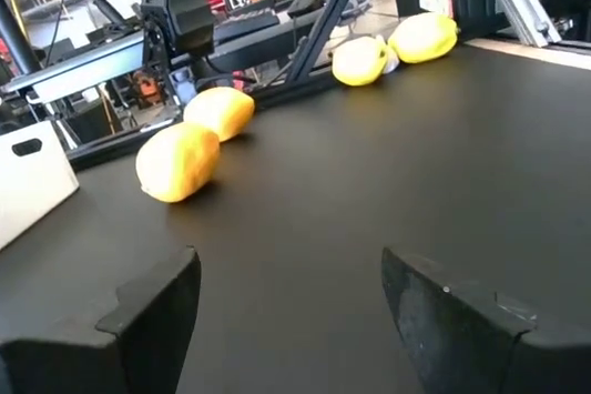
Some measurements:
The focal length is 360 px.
The lemon at pixel (180, 154) is approximately 7.4 centimetres in width.
The scene depth at the lemon at pixel (180, 154) is 27.5 centimetres.
